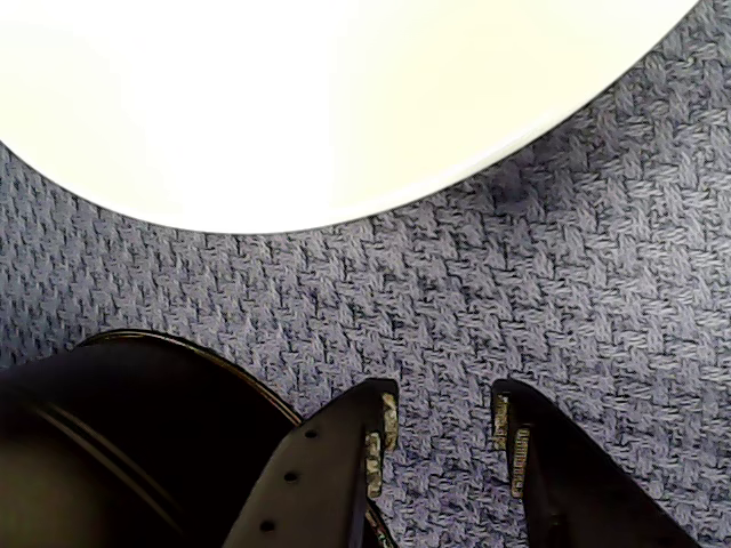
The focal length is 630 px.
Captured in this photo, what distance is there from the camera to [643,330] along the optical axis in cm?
12.7

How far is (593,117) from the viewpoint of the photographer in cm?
12.0

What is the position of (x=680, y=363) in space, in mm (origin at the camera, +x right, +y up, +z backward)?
(59, -21, -125)

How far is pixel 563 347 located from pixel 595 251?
0.023 m

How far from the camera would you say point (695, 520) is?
0.434 ft

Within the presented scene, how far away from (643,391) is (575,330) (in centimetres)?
2.2

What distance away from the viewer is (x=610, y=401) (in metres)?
0.135

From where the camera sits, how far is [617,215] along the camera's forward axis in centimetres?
12.4

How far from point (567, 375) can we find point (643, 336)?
20 millimetres

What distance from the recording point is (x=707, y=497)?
13.0 centimetres

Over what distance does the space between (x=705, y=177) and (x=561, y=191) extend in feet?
0.104

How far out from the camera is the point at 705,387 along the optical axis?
0.124 m

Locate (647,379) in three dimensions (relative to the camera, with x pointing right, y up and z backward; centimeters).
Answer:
(5.3, -2.4, -13.0)

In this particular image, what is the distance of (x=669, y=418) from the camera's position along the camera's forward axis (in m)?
0.130
